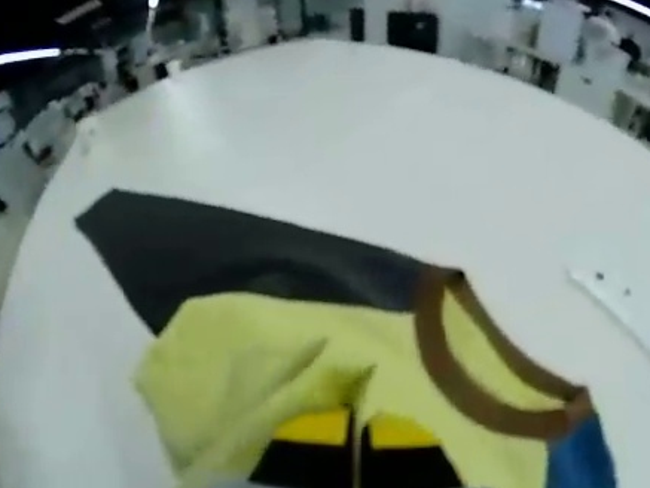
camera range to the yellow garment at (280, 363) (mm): 175
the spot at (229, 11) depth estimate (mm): 4182
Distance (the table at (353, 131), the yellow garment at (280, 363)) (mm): 342
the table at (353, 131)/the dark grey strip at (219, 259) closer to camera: dark grey strip
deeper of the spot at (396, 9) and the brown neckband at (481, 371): spot at (396, 9)
